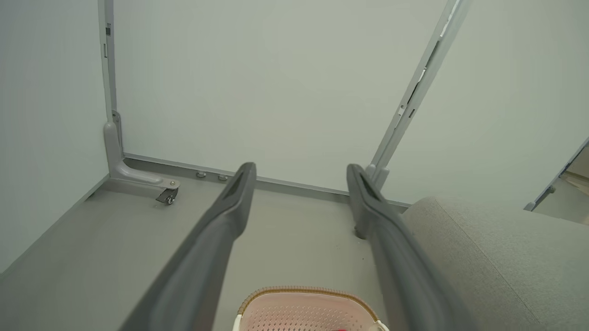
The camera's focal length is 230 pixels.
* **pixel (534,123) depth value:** 91 cm
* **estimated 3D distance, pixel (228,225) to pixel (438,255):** 61 cm
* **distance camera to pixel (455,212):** 56 cm
